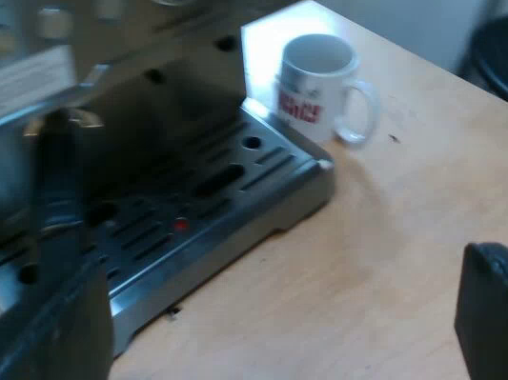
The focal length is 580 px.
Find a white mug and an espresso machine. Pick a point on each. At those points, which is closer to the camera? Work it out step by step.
White mug: pixel (316, 80), depth ~ 56.7 cm
Espresso machine: pixel (107, 128), depth ~ 47.1 cm
Compare the depths: 47.1 < 56.7
Closer to the camera: espresso machine
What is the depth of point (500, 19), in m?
1.237
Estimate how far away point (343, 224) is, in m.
0.550
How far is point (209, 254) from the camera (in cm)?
45.5
